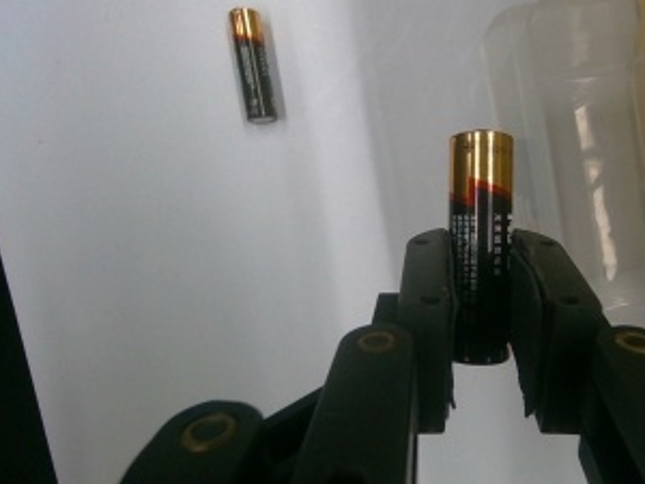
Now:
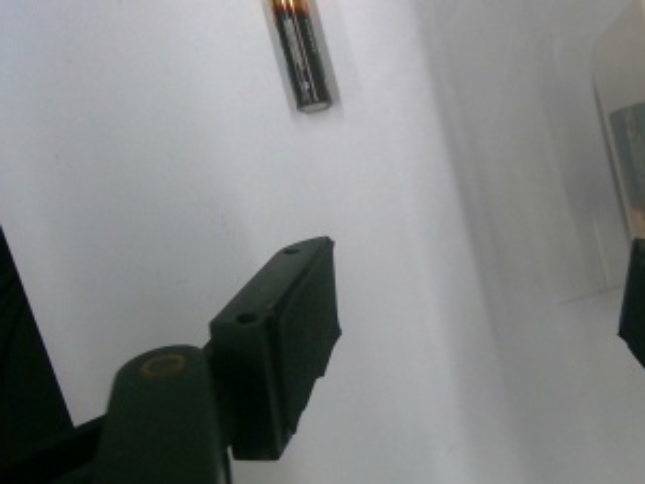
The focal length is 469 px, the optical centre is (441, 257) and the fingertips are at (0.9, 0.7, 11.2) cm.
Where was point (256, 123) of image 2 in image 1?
[213, 129]
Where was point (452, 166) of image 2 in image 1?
[376, 179]
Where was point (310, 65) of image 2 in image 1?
[260, 85]
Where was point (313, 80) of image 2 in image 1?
[262, 98]
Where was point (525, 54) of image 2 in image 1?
[445, 91]
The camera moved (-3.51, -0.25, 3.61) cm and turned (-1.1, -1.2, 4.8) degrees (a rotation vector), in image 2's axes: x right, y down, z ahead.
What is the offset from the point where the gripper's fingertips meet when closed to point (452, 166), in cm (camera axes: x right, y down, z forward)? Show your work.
In image 1: (376, 179)
Lens distortion: small
With the camera's turn undone = (376, 179) rotated by (1.1, 1.2, -4.8) degrees = (379, 175)
Shift in x = 379 - 452 = -73 px
Pixels from centre = 379 - 441 = -62 px
Depth = (focal length × move right - pixels from centre × move ahead) / shift = (469 × (-3.51) - (-62) × 3.61) / (-73) = (-1646.19 - (-223.82)) / (-73) = -1422.37 / (-73) = 19.5 cm
Right of the camera = (x - centre x) × depth / focal length = (452 - 441) × 19.5 / 469 = 0.5 cm
Down from the camera = (y - centre y) × depth / focal length = (166 - 257) × 19.5 / 469 = -3.8 cm
From the fingertips = (right, down, depth) - fingertips = (0.5, -3.8, 19.5) - (0.9, 0.7, 11.2) = (-0.4, -4.5, 8.3) cm
Between the fingers? no
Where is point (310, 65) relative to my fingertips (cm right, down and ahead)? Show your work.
In image 1: (260, 85)
Lens distortion: small
With the camera's turn undone = (260, 85) rotated by (1.1, 1.2, -4.8) degrees = (256, 92)
Shift in x = 256 - 310 = -54 px
Pixels from centre = 256 - 441 = -185 px
Depth = (focal length × move right - pixels from centre × move ahead) / shift = (469 × (-3.51) - (-185) × 3.61) / (-54) = (-1646.19 - (-667.85)) / (-54) = -978.34 / (-54) = 18.1 cm
Right of the camera = (x - centre x) × depth / focal length = (310 - 441) × 18.1 / 469 = -5.1 cm
Down from the camera = (y - centre y) × depth / focal length = (65 - 257) × 18.1 / 469 = -7.4 cm
From the fingertips = (right, down, depth) - fingertips = (-5.1, -7.4, 18.1) - (0.9, 0.7, 11.2) = (-6.0, -8.1, 6.9) cm
Between the fingers? no
